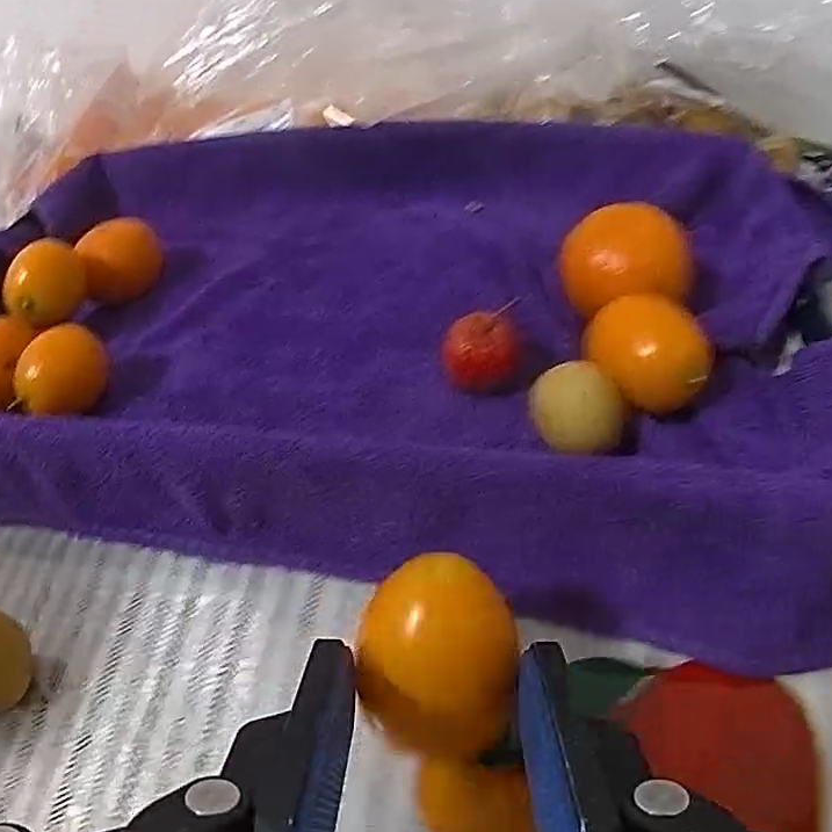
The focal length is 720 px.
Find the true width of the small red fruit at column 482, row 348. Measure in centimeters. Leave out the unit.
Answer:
2.3
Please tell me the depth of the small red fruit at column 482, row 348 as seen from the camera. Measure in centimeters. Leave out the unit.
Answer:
19.6
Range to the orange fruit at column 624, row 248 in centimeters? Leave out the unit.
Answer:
20.1
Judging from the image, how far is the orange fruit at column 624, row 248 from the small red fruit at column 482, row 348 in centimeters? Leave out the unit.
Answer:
5.5
